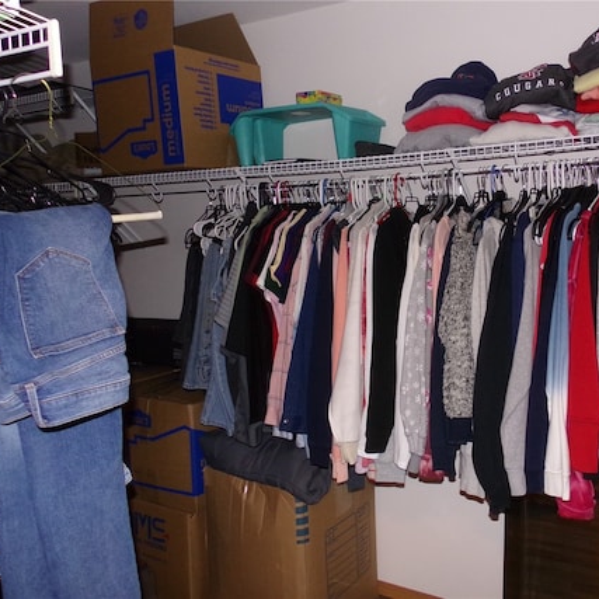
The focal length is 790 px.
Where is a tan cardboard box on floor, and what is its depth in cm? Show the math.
Pixel: (164, 442)
Opposite edges: (159, 376), (171, 507)
Span in pixels = sqrt((171 - 159)**2 + (507 - 376)**2) = 132 px
True span ~ 41.2 cm
Depth = focal length * true span / span in pixels = 790 * 41.2 / 132 = 246.6 cm
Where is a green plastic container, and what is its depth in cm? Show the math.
Pixel: (278, 118)
Opposite edges: (230, 133), (385, 121)
Span in pixels = sqrt((385 - 230)**2 + (133 - 121)**2) = 155 px
True span ~ 47.6 cm
Depth = focal length * true span / span in pixels = 790 * 47.6 / 155 = 242.6 cm
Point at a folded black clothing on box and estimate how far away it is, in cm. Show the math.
Pixel: (268, 465)
Opposite edges: (199, 442), (328, 484)
Span in pixels = sqrt((328 - 199)**2 + (484 - 442)**2) = 136 px
True span ~ 39.4 cm
Depth = focal length * true span / span in pixels = 790 * 39.4 / 136 = 228.9 cm
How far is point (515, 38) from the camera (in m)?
2.250
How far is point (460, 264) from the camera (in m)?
1.882
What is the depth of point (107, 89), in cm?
248.0
